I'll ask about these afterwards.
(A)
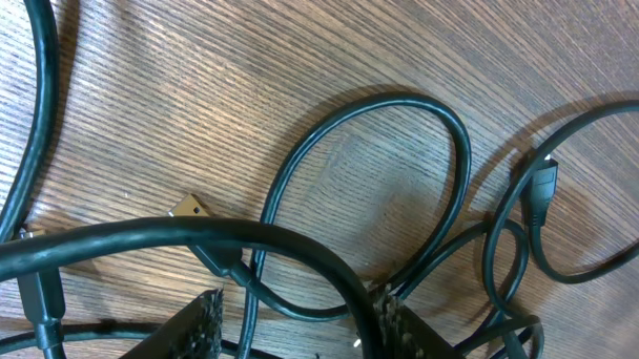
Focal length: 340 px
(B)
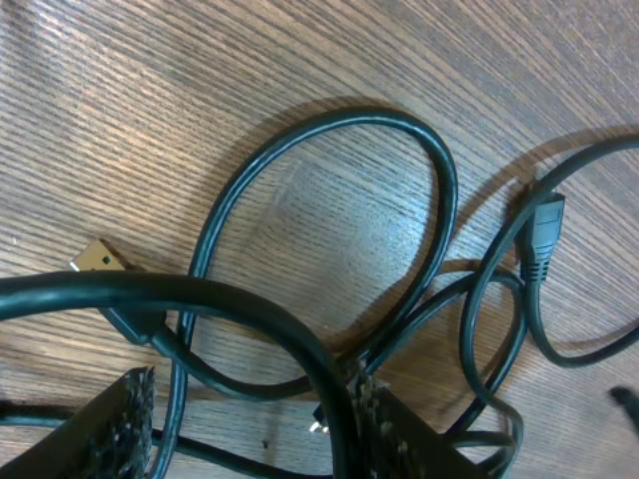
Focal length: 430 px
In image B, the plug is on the right.
